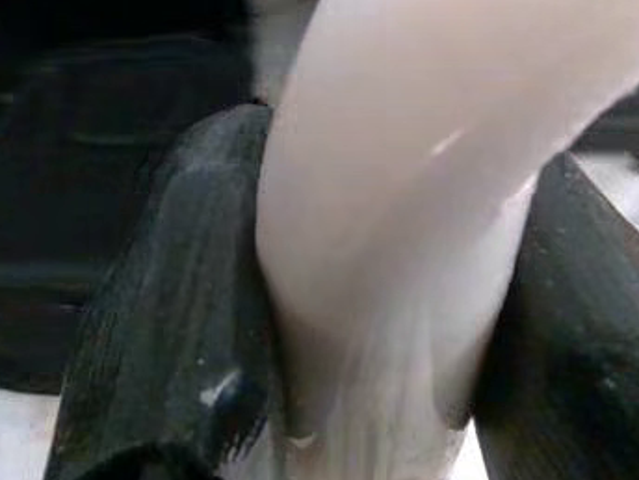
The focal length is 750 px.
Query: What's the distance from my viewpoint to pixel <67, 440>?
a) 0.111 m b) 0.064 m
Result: b
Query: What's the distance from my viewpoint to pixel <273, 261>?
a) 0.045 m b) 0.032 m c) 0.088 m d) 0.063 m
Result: d
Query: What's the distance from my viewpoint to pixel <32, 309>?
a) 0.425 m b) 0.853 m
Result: b
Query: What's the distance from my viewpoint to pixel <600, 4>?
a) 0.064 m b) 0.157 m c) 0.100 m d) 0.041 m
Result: a
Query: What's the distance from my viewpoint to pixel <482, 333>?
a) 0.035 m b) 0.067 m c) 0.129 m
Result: b
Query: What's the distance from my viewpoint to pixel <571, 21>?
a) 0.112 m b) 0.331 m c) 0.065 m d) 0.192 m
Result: c
